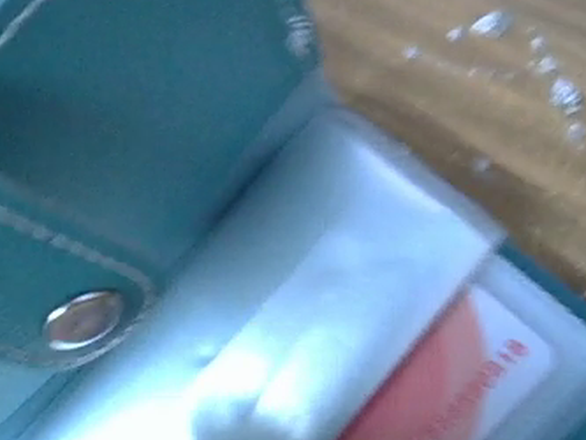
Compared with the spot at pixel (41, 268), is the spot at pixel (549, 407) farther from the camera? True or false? true
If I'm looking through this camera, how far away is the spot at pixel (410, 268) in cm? 10.5 cm
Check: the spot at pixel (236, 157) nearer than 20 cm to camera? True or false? true
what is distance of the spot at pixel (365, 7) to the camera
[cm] 14.9 cm
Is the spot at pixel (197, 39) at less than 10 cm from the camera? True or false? true
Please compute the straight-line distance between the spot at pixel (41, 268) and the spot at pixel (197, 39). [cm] 3.1 cm
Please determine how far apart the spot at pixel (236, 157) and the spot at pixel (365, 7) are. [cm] 6.0 cm
